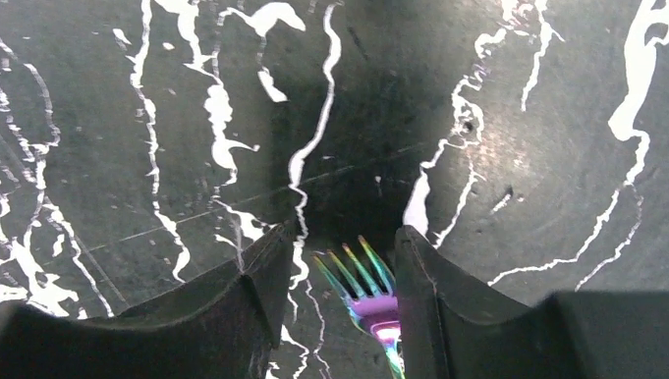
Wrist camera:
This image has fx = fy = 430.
Input: What's the depth of pixel x=284, y=207 in this frame (meters)?
Output: roughly 0.153 m
Input: Estimate the distance from the camera to pixel x=200, y=223. Answer in meters.
Output: roughly 0.161 m
Input: What's the spatial distance between pixel x=314, y=291 and pixel x=616, y=227 (meters)?
Output: roughly 0.112 m
Input: Which sits in front relative to the camera, pixel x=322, y=174 or pixel x=645, y=376?
Output: pixel x=645, y=376
Input: Range to pixel x=616, y=227 (meters)?
Output: roughly 0.139 m
Input: Can you tell me which is farther away, pixel x=197, y=88 or pixel x=314, y=291?
Output: pixel x=314, y=291
Input: How far is pixel x=645, y=376 to pixel x=200, y=223 (meters)?
Output: roughly 0.150 m
